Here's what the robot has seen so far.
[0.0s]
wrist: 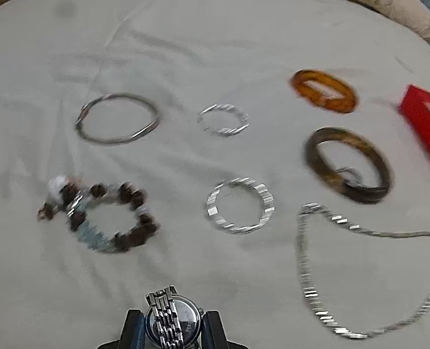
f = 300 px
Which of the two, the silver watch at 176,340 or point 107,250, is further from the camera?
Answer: point 107,250
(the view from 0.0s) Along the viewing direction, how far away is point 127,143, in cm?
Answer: approx. 21.9 centimeters
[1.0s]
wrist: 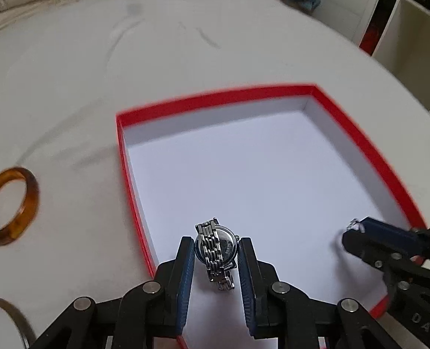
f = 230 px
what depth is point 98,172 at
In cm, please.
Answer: approx. 17.9 centimeters
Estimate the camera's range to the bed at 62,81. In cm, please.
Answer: approx. 25.8 centimeters
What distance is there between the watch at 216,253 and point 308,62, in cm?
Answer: approx. 39.8 centimeters
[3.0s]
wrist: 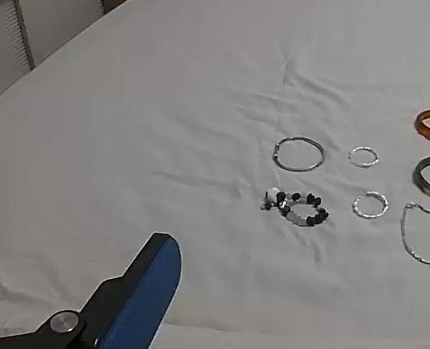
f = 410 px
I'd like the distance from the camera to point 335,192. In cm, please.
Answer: approx. 46.8 centimeters
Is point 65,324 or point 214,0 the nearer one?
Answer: point 65,324
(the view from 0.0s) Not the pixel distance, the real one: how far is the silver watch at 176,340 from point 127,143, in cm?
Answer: approx. 15.5 centimeters
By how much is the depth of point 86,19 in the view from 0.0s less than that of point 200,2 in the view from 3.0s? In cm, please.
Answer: 63.6 centimeters
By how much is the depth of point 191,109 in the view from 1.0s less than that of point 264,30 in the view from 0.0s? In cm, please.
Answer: 26.2 centimeters
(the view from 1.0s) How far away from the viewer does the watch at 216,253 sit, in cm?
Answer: approx. 12.1 centimeters
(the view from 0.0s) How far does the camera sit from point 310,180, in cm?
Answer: approx. 21.6 centimeters
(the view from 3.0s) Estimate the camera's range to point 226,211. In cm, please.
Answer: approx. 47.0 centimeters
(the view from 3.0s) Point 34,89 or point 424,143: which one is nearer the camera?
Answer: point 424,143
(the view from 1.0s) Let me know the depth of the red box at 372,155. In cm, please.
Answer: approx. 17.4 centimeters
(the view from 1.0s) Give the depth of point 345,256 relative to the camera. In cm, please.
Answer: approx. 15.5 centimeters
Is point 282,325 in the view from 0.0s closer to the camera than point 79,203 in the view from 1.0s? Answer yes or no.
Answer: yes
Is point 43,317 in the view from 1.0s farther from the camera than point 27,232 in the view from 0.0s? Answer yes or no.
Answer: no
